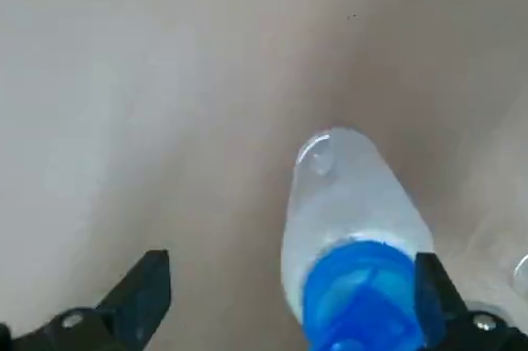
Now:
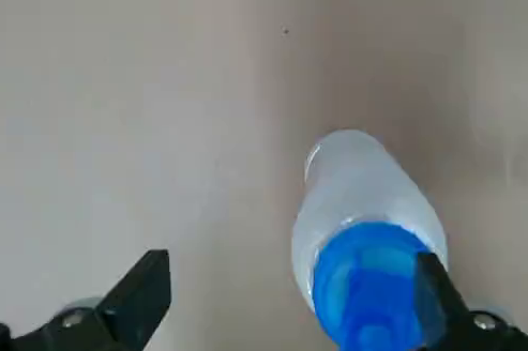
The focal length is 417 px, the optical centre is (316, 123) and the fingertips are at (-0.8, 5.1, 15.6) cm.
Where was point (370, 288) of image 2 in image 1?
[360, 306]
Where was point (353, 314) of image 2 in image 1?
[338, 325]
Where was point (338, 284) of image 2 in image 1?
[332, 296]
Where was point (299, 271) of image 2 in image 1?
[289, 275]
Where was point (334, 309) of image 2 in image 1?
[326, 317]
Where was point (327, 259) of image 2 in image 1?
[323, 270]
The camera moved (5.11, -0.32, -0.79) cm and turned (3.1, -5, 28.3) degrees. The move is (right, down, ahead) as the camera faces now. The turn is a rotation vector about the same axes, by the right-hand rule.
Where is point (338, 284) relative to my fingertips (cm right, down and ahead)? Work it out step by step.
Match in image 1: (332, 296)
Lens distortion: small
Without the rotation = (332, 296) rotated by (-3.1, 5, -28.3) degrees = (457, 287)
Disparity in x = 457 - 338 = 119 px
Pixels from centre = 457 - 316 = 141 px
Depth = (focal length · move right - pixels from centre · move ahead) / disparity = (417 · 5.11 - 141 · (-0.79)) / 119 = (2130.87 - (-111.39)) / 119 = 2242.26 / 119 = 18.8 cm
Right of the camera = (x - centre x) · depth / focal length = (338 - 316) · 18.8 / 417 = 1.0 cm
Down from the camera = (y - centre y) · depth / focal length = (284 - 123) · 18.8 / 417 = 7.3 cm
From the fingertips = (right, down, depth) - fingertips = (1.0, 7.3, 18.8) - (-0.8, 5.1, 15.6) = (1.8, 2.2, 3.2) cm
Would closing now pinch that exact spot? no
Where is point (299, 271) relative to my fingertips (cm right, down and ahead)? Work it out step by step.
Match in image 1: (289, 275)
Lens distortion: small
Without the rotation = (289, 275) rotated by (-3.1, 5, -28.3) degrees = (407, 287)
Disparity in x = 407 - 299 = 108 px
Pixels from centre = 407 - 316 = 91 px
Depth = (focal length · move right - pixels from centre · move ahead) / disparity = (417 · 5.11 - 91 · (-0.79)) / 108 = (2130.87 - (-71.89)) / 108 = 2202.76 / 108 = 20.4 cm
Right of the camera = (x - centre x) · depth / focal length = (299 - 316) · 20.4 / 417 = -0.8 cm
Down from the camera = (y - centre y) · depth / focal length = (271 - 123) · 20.4 / 417 = 7.2 cm
From the fingertips = (right, down, depth) - fingertips = (-0.8, 7.2, 20.4) - (-0.8, 5.1, 15.6) = (0.0, 2.1, 4.8) cm
Would closing now pinch that exact spot? no
